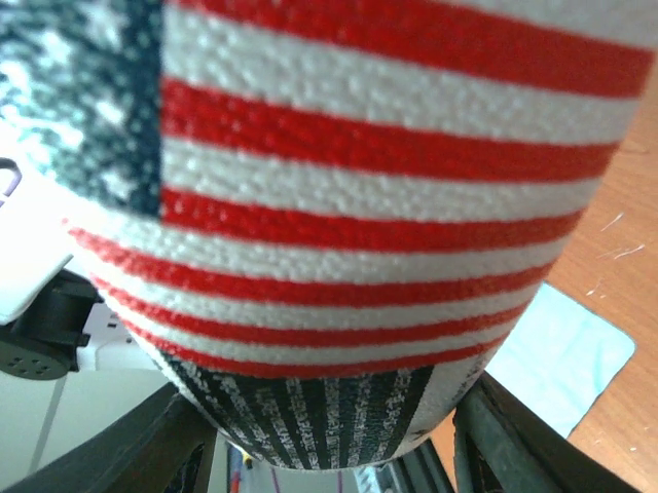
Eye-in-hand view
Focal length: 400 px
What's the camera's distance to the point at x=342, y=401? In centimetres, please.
around 6.4 centimetres
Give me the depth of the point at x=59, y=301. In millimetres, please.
around 373 millimetres
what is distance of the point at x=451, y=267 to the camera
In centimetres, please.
around 5.0 centimetres
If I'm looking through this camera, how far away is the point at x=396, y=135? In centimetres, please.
around 4.0 centimetres
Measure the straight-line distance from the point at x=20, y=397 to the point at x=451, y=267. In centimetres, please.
around 125.9 centimetres
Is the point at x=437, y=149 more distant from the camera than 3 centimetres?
yes
